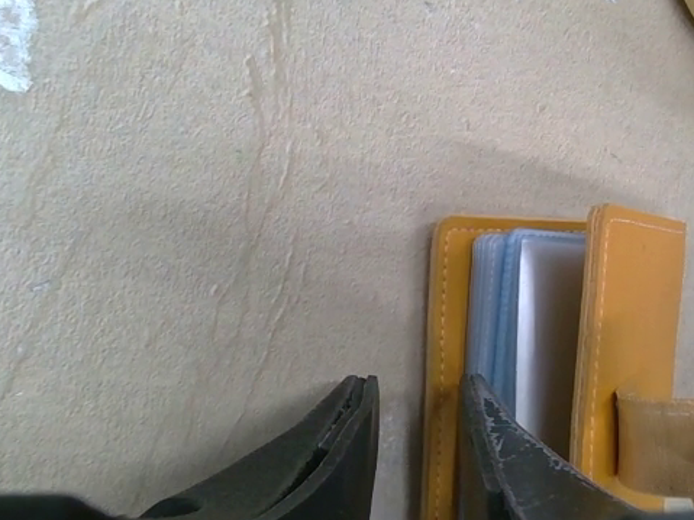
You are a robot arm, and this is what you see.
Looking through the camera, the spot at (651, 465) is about 11.9 centimeters away.
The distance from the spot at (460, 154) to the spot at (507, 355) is 5.3 centimeters.
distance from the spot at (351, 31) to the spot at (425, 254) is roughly 5.5 centimeters
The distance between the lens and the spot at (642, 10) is 17.6 centimeters.
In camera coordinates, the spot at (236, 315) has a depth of 14.2 centimeters.
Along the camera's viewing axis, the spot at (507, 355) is 14.0 centimeters out.
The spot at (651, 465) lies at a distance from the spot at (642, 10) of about 13.3 centimeters.
